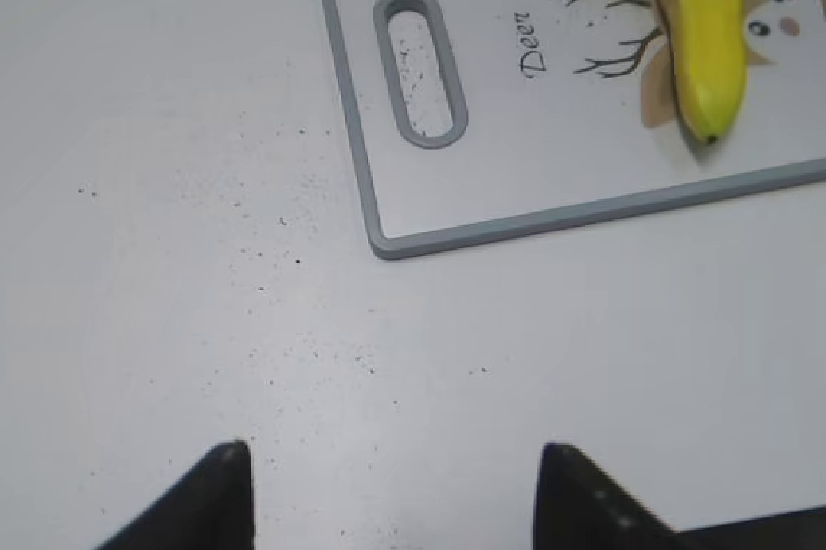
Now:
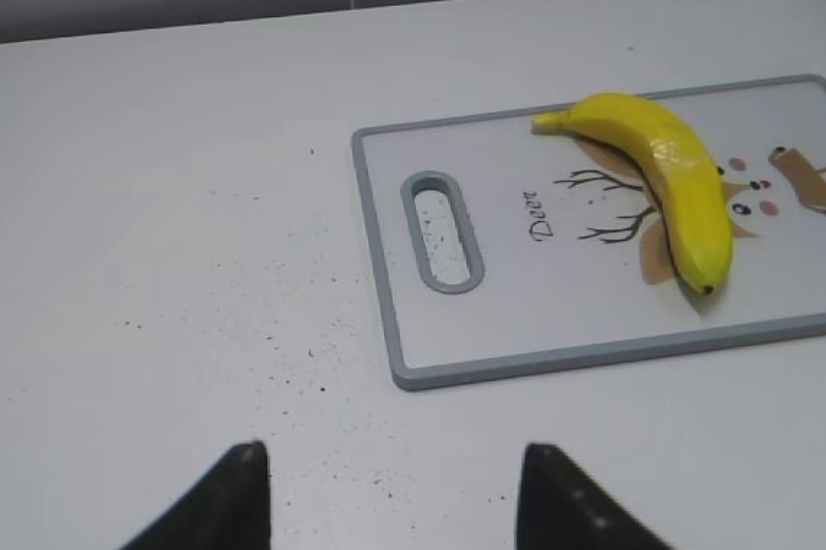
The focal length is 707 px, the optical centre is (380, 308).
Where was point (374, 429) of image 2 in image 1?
[353, 303]
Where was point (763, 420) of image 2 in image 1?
[752, 280]
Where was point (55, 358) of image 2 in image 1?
[9, 233]
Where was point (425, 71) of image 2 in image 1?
out of view
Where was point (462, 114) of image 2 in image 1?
out of view
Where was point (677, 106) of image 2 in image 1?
out of view
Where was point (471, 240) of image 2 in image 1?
[454, 77]
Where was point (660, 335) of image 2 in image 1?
[655, 189]
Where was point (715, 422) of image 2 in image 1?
[703, 283]
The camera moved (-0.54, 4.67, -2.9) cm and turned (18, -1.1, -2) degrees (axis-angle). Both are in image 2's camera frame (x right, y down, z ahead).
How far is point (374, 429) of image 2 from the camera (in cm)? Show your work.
Match in image 1: (353, 303)
Lens distortion: small
Corrected for the turn = (353, 303) rotated by (-18, 1.1, 2) degrees = (362, 531)
Shift in y = 531 - 429 = 102 px
Pixels from centre = 531 - 308 = 223 px
Depth = (focal length * move down - pixels from centre * move ahead) / shift = (707 * 4.67 - 223 * (-2.9)) / 102 = (3301.69 - (-646.7)) / 102 = 3948.39 / 102 = 38.7 cm
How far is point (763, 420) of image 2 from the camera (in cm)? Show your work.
Match in image 1: (752, 280)
Lens distortion: small
Corrected for the turn = (752, 280) rotated by (-18, 1.1, 2) degrees = (782, 522)
Shift in y = 522 - 420 = 102 px
Pixels from centre = 522 - 308 = 214 px
Depth = (focal length * move down - pixels from centre * move ahead) / shift = (707 * 4.67 - 214 * (-2.9)) / 102 = (3301.69 - (-620.6)) / 102 = 3922.29 / 102 = 38.5 cm
